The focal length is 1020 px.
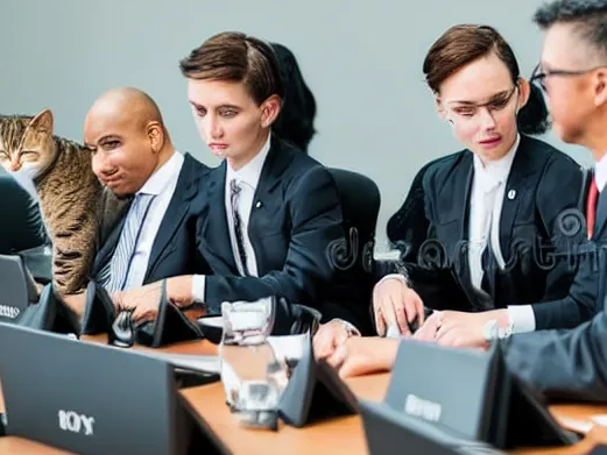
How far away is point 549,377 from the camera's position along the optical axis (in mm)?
1643

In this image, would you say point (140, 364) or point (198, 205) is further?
point (198, 205)

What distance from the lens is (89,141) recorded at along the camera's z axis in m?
2.82

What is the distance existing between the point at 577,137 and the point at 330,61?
1.42 m

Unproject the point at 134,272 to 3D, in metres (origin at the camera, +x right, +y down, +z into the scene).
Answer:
(-0.46, 0.12, 2.79)

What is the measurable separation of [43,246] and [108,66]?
35.8 inches

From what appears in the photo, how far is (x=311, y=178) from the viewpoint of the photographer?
2579mm

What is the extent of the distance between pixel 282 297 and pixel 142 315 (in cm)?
36

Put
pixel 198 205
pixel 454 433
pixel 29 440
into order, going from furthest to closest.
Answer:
1. pixel 198 205
2. pixel 29 440
3. pixel 454 433

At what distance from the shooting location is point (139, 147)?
2773mm

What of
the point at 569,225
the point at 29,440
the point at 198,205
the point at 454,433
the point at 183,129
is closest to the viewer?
the point at 454,433

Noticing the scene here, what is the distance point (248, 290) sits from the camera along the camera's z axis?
2.49 metres

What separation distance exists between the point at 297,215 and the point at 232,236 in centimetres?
21

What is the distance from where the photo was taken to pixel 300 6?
3.26 metres

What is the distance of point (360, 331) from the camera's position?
2683 mm

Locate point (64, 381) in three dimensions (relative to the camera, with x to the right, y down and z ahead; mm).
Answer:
(-338, 218, 1435)

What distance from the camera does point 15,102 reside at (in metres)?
4.41

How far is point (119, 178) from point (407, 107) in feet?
2.83

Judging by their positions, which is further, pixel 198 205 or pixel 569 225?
pixel 198 205

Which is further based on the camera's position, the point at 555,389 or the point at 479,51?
the point at 479,51

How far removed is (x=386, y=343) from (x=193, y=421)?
63cm

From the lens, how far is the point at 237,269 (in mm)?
2686

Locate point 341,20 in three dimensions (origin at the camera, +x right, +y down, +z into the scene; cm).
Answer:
(12, -64, 314)
